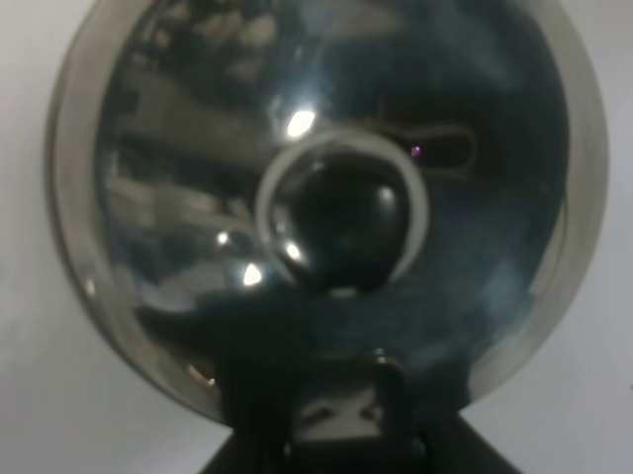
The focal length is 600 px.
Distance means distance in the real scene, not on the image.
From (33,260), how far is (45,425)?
0.068m

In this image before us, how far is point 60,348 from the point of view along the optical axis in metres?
0.211

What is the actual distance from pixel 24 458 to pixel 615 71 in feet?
0.950

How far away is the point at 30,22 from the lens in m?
0.163

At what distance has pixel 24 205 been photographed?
0.181 m

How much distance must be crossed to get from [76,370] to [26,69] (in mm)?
109

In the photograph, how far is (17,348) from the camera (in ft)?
0.653

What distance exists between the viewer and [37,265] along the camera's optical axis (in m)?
0.192

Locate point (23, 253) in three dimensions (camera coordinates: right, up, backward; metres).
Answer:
(-0.091, -0.005, -0.187)

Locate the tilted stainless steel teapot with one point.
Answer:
[179, 178]

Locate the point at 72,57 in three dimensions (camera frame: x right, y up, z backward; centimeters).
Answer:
(-7.0, 5.1, -17.3)

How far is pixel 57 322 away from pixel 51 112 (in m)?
0.073

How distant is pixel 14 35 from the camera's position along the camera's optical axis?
0.528ft

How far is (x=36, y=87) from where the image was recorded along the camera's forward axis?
0.559 ft

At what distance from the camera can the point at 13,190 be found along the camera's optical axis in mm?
177
